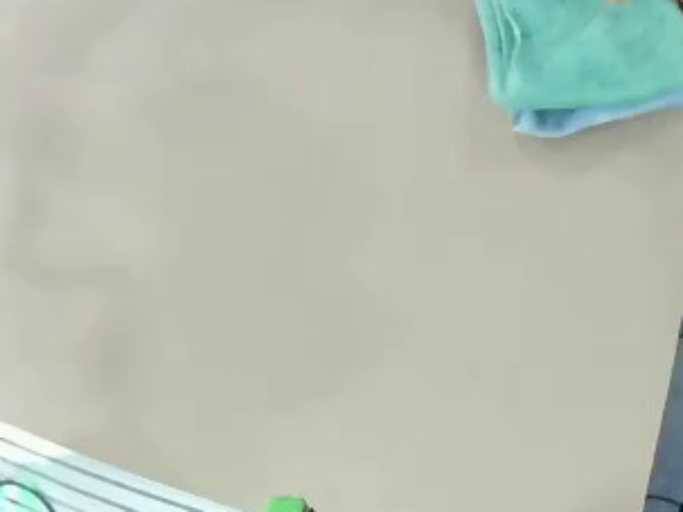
How far does the camera sit from pixel (179, 190)?
Answer: The depth is 86.4 centimetres.
How far does the camera sit from pixel (415, 422)?
Answer: The depth is 73.9 centimetres.
How far does the camera sit from pixel (59, 258)?
Answer: The depth is 93.5 centimetres.
How far does the camera sit from pixel (147, 280)?
Answer: The depth is 87.6 centimetres.
How far does the camera sit from pixel (467, 402)?
Answer: The depth is 72.0 centimetres.
How far does the camera sit from pixel (91, 244)?
Answer: The depth is 91.4 centimetres.
